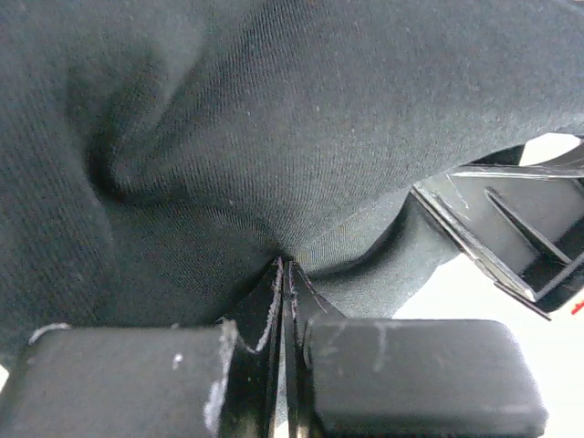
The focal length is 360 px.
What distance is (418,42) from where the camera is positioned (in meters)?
0.127

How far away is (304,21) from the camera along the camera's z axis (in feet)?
0.350

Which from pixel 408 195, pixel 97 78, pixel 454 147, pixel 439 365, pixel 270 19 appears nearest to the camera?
pixel 439 365

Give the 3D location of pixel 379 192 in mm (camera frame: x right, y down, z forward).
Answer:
(33, -11, 135)

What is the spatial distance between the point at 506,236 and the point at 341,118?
115mm

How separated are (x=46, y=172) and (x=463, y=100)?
13.9cm

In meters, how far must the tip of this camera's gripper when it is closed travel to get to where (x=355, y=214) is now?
0.036

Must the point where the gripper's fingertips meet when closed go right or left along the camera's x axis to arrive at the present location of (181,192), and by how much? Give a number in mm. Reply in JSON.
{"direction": "left", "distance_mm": 29}

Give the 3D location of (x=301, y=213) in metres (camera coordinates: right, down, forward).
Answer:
(0.003, -0.002, 0.124)

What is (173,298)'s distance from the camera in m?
0.112

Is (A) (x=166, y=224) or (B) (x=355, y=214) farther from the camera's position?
(B) (x=355, y=214)

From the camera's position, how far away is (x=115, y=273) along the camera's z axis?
0.321 ft

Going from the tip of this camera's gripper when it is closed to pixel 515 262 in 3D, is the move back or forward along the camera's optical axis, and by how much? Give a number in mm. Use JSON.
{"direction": "forward", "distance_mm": 25}

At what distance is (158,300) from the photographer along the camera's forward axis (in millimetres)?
109

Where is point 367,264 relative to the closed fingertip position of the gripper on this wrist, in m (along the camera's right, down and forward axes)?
(0.042, 0.004, 0.035)

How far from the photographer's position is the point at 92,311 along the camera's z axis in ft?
0.318

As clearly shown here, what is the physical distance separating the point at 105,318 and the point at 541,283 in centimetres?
18.0

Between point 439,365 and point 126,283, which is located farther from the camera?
point 126,283

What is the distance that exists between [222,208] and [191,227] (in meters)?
0.011

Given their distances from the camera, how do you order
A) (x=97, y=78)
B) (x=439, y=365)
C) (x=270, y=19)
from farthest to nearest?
(x=270, y=19) > (x=97, y=78) > (x=439, y=365)

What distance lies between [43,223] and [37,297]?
0.019 metres

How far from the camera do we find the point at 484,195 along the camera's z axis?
174mm

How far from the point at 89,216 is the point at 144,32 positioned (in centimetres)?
4.6

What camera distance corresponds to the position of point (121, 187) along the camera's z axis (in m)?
0.095

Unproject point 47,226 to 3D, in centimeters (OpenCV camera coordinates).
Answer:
(-5.7, 0.1, 8.2)

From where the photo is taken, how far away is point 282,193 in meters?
0.114
